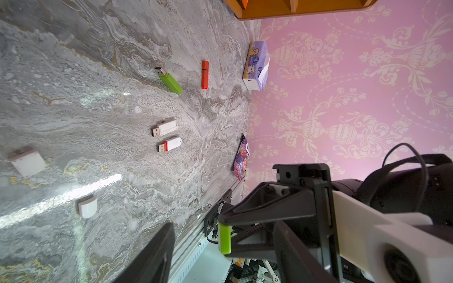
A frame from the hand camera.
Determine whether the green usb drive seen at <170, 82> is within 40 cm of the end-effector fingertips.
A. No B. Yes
B
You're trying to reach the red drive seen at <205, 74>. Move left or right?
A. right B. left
B
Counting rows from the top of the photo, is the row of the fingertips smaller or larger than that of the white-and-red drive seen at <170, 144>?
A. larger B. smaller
A
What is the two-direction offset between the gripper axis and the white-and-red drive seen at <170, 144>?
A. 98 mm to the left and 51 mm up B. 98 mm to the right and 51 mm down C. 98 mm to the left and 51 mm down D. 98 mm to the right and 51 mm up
C
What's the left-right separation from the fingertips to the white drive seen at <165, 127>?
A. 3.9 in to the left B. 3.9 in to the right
A
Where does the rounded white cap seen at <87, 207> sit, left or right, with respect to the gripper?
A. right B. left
B
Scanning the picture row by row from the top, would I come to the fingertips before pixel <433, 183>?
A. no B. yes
A
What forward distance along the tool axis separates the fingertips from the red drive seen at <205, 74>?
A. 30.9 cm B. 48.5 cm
A
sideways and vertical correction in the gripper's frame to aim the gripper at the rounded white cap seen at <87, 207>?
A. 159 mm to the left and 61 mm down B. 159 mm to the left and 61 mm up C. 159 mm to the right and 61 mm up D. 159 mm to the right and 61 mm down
A
